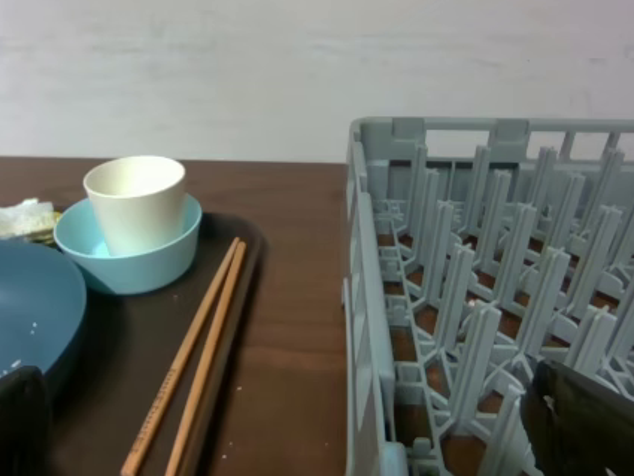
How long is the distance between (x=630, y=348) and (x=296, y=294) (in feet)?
0.735

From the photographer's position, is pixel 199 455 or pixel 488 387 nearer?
pixel 199 455

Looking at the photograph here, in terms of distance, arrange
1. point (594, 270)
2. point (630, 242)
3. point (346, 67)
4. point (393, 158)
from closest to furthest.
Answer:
point (594, 270) < point (630, 242) < point (393, 158) < point (346, 67)

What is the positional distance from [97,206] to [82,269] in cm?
5.2

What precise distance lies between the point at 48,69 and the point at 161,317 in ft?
1.324

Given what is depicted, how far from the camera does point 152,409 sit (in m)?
0.280

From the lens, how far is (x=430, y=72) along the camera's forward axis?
0.557 m

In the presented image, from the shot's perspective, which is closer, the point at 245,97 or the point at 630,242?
the point at 630,242

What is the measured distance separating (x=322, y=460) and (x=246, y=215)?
0.281 meters

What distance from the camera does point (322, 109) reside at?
1.912 feet

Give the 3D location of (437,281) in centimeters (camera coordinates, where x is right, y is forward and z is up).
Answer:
(8.7, 36.1, -3.1)

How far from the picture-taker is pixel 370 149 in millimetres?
468

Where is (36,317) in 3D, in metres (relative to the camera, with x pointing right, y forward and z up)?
(-0.207, 0.341, -0.058)

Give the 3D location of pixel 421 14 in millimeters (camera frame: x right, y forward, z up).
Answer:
(112, 527, 242)

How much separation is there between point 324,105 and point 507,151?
22.0cm

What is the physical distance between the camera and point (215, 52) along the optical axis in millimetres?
553

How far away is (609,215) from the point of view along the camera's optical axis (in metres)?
0.321

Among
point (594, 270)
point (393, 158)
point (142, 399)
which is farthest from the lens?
point (393, 158)

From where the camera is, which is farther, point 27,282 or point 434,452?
point 27,282

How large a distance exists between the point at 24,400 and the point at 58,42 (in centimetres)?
59.5

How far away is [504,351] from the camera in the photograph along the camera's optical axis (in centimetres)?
31.7

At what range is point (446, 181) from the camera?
481mm

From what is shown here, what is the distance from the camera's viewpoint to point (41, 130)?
60.8 cm
